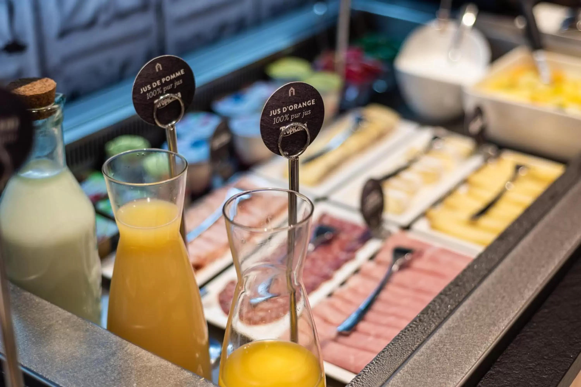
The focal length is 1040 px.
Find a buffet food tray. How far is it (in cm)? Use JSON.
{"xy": [211, 266], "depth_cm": 142.2}
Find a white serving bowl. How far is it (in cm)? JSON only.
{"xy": [432, 77], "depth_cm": 180.0}
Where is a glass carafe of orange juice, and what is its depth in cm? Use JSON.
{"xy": [155, 260], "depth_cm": 105.7}
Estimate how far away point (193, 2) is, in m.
1.782
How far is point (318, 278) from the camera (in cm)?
139.4
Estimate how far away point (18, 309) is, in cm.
108.8
